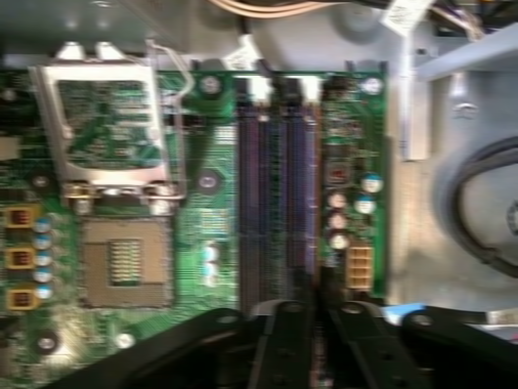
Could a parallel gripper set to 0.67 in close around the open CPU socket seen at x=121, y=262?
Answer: No
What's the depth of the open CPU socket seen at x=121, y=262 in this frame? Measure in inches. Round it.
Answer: Around 7 in
